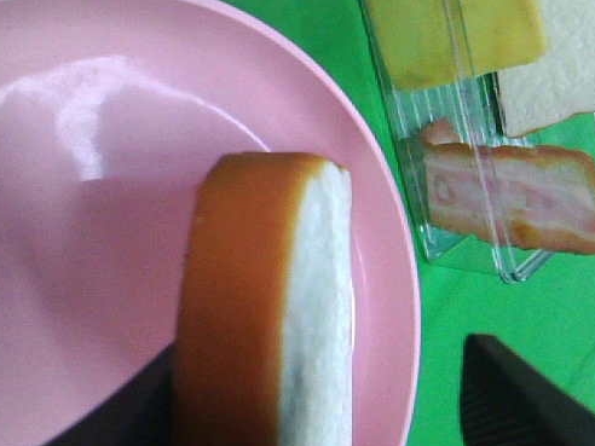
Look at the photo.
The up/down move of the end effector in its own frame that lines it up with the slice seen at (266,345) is 27 mm up.
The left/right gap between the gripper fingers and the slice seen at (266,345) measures 9 mm left.
